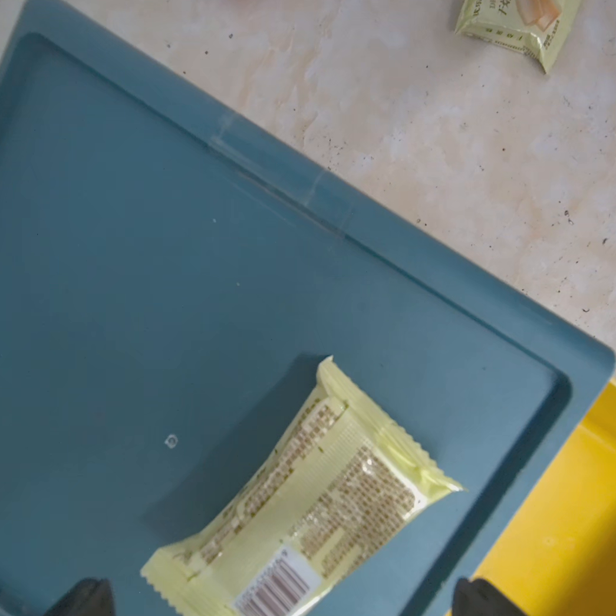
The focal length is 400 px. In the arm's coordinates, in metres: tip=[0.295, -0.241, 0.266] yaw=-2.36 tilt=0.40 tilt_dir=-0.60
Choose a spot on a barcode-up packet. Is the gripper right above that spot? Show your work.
Barcode-up packet: at (345, 481)
Going straight down, the gripper lands at: (275, 543)
Gap right in the image ~ 0.020 m
Gap up in the image ~ 0.018 m
Image right, in the arm's axes = (cos(yaw), sin(yaw)) = (cos(-2.36), sin(-2.36)) = (-0.710, -0.704)
Image up, in the arm's axes = (-sin(yaw), cos(yaw)) = (0.704, -0.710)
Move = gap right * image right + gap up * image up = 0.020 * (-0.710, -0.704) + 0.018 * (0.704, -0.710) = (-0.002, -0.027) m
Goal = tip + move = (0.295, -0.241) + (-0.002, -0.027) = (0.293, -0.268) m
Length of the move = sqrt((-0.002)**2 + (-0.027)**2) = 0.027 m
Lined up (within 0.02 m)? 0.027 >= 0.02, so no
